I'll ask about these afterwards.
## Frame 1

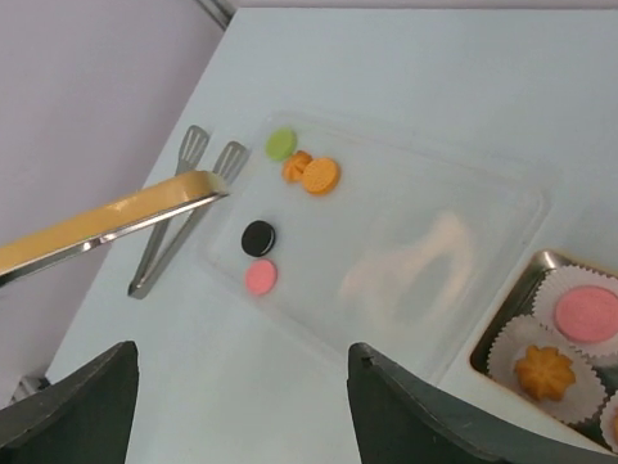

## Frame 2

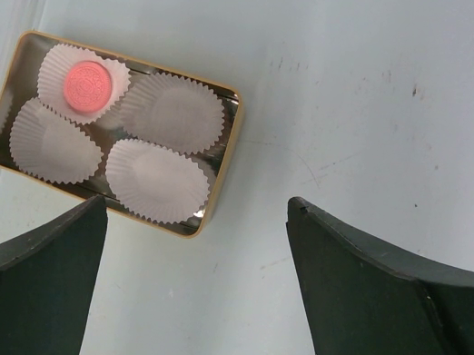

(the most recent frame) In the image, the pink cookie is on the left.
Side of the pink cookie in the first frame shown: right.
